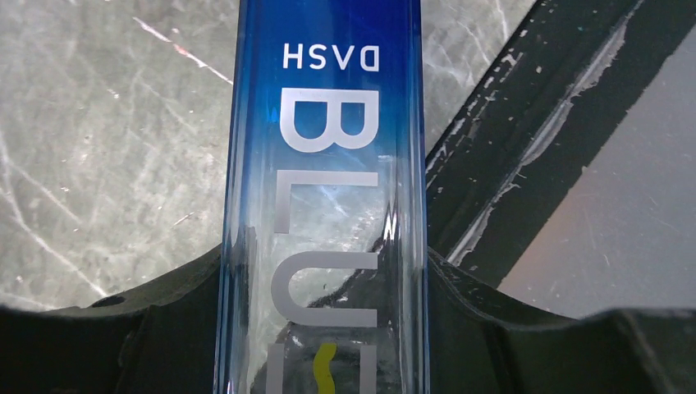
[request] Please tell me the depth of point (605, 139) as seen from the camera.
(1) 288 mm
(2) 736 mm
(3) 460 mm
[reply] 1
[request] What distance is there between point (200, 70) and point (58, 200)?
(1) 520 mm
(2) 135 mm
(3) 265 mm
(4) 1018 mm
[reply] 2
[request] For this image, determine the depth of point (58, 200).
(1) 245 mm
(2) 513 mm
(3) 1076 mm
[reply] 1
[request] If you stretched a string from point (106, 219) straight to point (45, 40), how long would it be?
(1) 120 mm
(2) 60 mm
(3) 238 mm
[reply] 1
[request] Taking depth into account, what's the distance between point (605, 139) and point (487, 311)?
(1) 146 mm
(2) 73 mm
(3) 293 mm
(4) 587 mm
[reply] 3
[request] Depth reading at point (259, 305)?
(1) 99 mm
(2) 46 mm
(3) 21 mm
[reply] 1
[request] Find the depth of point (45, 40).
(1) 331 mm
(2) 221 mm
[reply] 2
